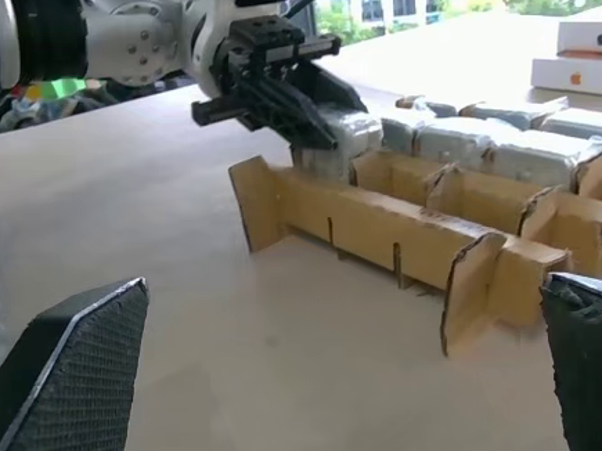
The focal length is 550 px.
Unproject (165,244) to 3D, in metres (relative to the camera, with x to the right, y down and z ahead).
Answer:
(-0.083, 0.012, 0.332)

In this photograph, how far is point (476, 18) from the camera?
2.794ft

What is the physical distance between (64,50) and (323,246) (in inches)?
7.58

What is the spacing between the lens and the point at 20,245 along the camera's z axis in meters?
0.358

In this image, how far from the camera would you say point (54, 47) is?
0.323m

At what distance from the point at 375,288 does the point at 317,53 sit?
15.0 centimetres

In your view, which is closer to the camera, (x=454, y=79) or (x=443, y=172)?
(x=443, y=172)

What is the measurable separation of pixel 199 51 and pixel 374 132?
118 mm

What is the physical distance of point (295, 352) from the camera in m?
0.227

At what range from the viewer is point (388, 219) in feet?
0.824

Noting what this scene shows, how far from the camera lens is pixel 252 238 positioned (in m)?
0.305

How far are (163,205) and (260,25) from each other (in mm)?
141

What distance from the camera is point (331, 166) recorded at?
0.289 m

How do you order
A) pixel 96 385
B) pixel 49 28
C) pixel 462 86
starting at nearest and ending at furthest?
pixel 96 385
pixel 49 28
pixel 462 86

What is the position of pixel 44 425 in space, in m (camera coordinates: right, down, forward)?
(-0.030, 0.023, 0.061)

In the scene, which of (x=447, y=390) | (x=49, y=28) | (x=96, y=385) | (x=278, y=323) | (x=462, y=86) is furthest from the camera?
(x=462, y=86)

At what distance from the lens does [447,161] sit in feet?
0.937

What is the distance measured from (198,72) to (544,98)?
304 millimetres

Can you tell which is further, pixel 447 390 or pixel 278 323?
pixel 278 323

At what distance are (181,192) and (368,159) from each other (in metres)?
0.164

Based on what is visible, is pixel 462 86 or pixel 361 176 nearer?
pixel 361 176

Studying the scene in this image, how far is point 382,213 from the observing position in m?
0.253

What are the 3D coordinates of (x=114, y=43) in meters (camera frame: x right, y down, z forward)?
(-0.116, -0.112, 0.342)
